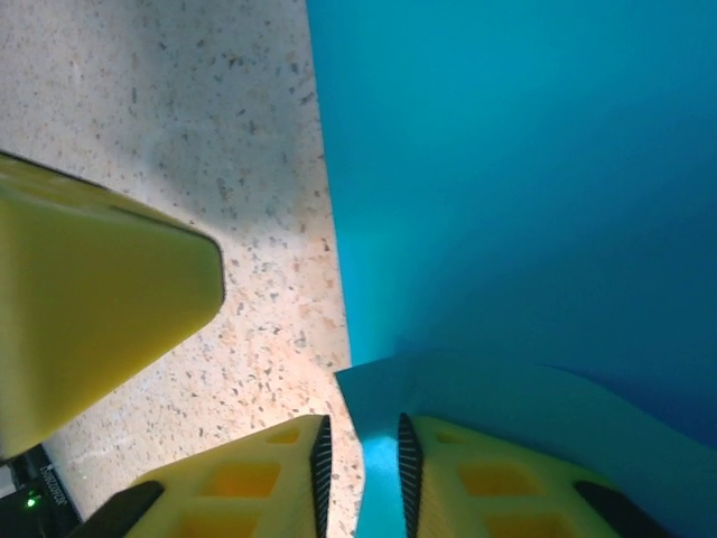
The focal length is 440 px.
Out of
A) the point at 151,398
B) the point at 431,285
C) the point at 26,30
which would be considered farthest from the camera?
the point at 26,30

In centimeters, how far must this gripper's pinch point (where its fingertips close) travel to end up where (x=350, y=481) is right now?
2.6

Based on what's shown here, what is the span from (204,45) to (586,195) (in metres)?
0.111

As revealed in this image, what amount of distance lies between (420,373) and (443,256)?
24 mm

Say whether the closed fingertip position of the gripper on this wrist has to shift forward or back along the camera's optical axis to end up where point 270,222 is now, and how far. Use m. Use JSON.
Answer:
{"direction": "forward", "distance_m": 0.023}

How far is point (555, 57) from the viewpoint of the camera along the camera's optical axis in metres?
0.065

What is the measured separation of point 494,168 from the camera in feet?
0.237

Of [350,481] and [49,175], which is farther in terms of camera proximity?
[350,481]

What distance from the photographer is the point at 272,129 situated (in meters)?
0.109

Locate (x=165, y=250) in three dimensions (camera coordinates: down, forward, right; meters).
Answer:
(-0.004, 0.072, -0.032)

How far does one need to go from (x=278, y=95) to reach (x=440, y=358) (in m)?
0.073

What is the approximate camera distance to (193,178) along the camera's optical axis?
0.453ft

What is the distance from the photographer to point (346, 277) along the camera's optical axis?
0.100 metres

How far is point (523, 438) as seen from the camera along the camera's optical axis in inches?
2.89

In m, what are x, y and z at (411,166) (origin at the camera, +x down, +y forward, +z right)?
(-0.020, 0.084, 0.010)

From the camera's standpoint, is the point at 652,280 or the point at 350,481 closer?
the point at 652,280

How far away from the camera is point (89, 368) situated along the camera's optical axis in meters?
0.063

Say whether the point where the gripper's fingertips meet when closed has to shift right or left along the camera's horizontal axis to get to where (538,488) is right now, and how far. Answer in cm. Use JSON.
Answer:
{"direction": "right", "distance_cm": 2.4}

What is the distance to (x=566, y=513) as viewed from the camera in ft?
0.178

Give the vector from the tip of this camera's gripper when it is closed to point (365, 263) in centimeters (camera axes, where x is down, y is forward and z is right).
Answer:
(-3.7, 0.2, 0.0)

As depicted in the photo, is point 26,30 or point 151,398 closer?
point 151,398

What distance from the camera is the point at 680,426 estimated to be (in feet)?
0.199

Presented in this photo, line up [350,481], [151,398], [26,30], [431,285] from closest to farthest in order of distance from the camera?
1. [431,285]
2. [350,481]
3. [151,398]
4. [26,30]

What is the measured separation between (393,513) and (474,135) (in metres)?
0.083

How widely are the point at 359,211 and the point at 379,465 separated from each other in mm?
58

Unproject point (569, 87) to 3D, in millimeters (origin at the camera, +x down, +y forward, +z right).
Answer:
(-27, 64, 31)
